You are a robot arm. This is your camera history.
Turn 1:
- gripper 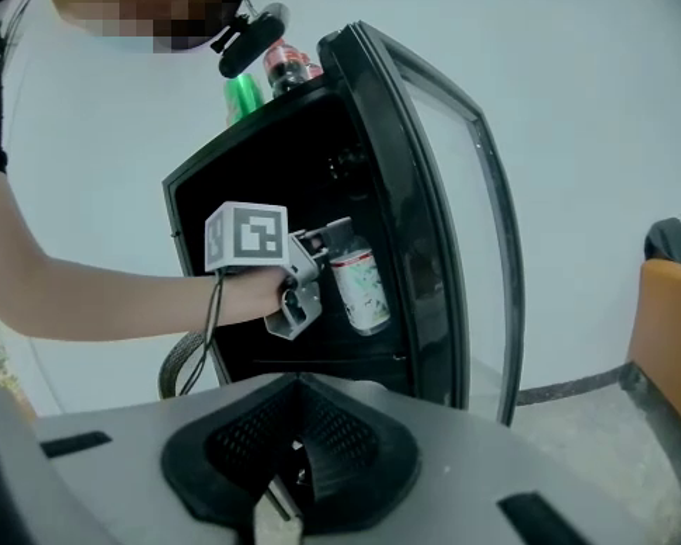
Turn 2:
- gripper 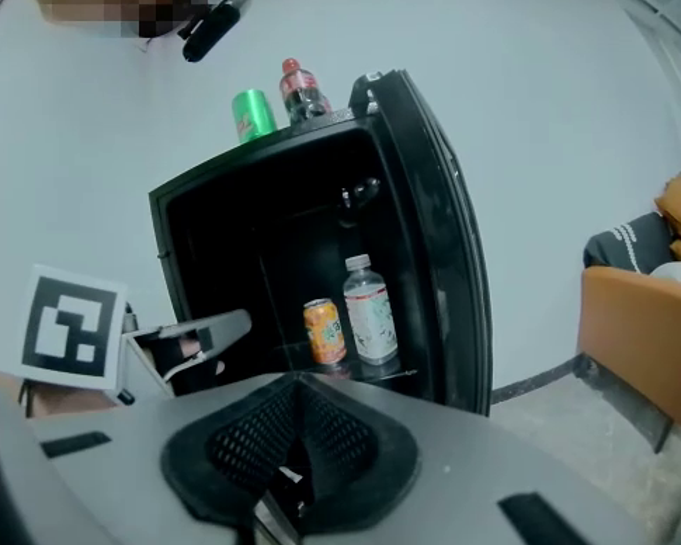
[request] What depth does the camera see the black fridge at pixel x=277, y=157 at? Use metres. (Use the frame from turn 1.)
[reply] Approximately 0.308 m
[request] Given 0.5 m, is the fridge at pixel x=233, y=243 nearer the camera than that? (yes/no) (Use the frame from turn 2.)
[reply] Yes
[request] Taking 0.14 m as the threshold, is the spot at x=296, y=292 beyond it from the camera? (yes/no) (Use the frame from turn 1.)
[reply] Yes
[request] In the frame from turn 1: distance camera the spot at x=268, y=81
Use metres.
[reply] Approximately 0.237 m
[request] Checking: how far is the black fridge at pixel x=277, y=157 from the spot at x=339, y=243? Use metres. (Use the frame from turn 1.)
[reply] Approximately 0.180 m
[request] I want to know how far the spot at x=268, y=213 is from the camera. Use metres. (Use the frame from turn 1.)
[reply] Approximately 0.204 m
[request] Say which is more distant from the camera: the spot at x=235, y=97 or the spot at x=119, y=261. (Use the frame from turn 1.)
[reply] The spot at x=119, y=261
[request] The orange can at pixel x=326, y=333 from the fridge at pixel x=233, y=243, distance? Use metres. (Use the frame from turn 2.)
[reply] Approximately 0.279 m
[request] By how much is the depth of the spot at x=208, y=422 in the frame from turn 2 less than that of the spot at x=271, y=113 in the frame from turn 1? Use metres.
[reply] 0.167 m
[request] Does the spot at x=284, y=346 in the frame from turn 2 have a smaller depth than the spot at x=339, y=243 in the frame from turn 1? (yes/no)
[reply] No
